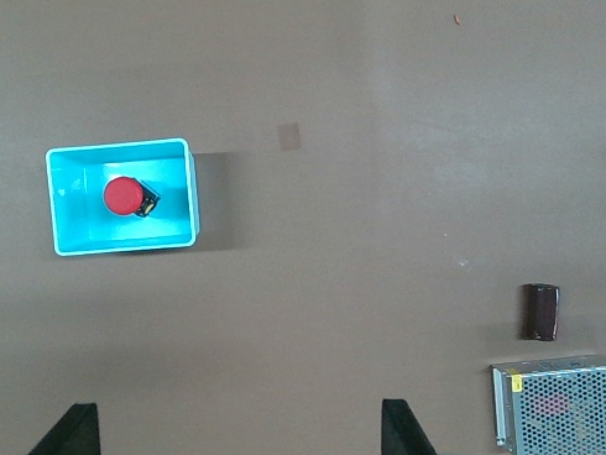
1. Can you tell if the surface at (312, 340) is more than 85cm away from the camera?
No.
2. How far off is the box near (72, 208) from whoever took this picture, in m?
The camera sees the box near (72, 208) at a depth of 0.501m.
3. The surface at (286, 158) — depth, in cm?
The distance between the lens and the surface at (286, 158) is 54.6cm.
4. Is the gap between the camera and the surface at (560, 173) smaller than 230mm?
No.
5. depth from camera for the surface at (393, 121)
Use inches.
In this image, the depth of the surface at (393, 121) is roughly 21.7in.
